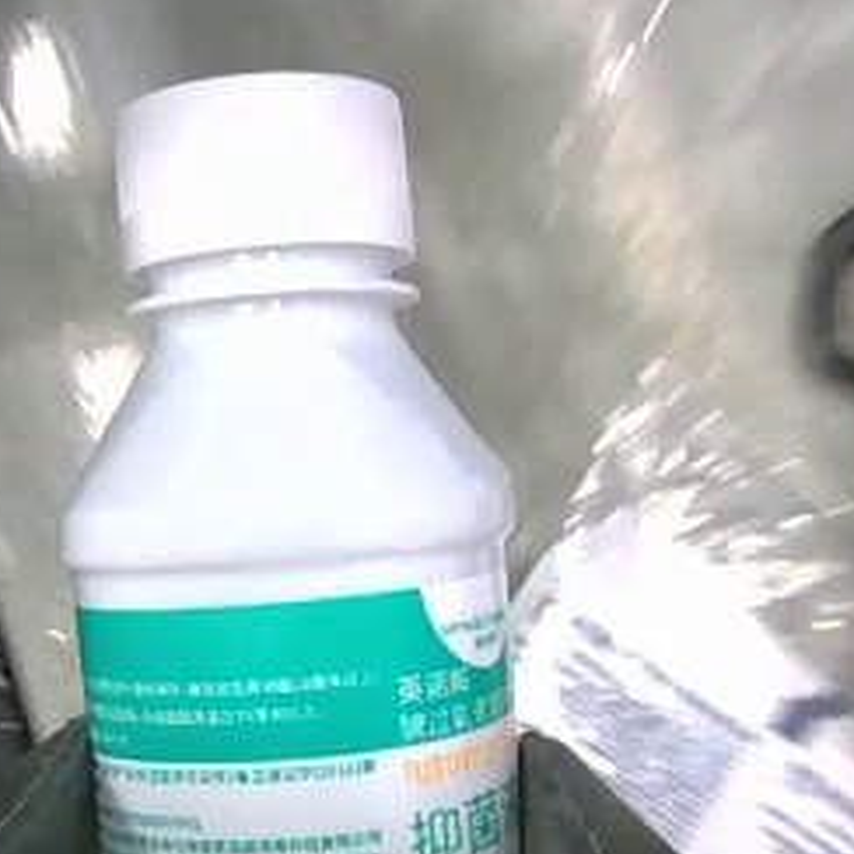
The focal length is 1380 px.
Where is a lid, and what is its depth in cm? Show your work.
Position in the image: (285, 155)
Edge pixels: (120, 176), (404, 165)
Span in the image = √((404 - 120)² + (176 - 165)²) = 284 px
Actual span ≈ 2.5 cm
Distance = focal length · actual span / span in the image = 1380 · 2.5 / 284 = 12.1 cm
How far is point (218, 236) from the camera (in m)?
0.116
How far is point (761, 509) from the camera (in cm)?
23.0
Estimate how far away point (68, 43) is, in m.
0.237
